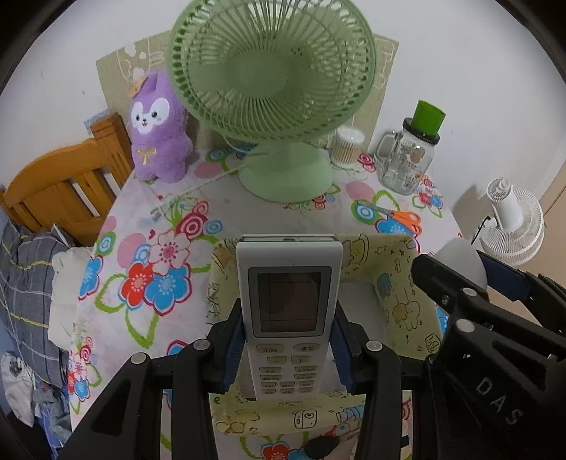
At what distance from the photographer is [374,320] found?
24.3 cm

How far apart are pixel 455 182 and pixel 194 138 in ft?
2.522

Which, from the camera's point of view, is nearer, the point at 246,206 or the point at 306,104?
the point at 306,104

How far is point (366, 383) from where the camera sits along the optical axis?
0.062m

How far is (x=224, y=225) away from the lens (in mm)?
317

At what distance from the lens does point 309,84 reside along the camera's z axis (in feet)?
0.504

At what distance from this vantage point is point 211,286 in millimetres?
161

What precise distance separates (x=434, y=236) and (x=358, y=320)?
233 millimetres

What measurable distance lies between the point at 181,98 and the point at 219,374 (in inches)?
10.69

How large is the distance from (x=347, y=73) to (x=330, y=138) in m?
0.288

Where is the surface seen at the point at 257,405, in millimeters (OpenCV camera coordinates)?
(-24, 134, 148)

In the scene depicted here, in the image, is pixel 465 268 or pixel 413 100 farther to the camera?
pixel 413 100

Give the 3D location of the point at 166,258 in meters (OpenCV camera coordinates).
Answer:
(-0.172, 0.016, 0.281)

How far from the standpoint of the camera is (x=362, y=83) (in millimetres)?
159

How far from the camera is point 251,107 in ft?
0.588

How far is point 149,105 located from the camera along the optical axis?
0.853ft
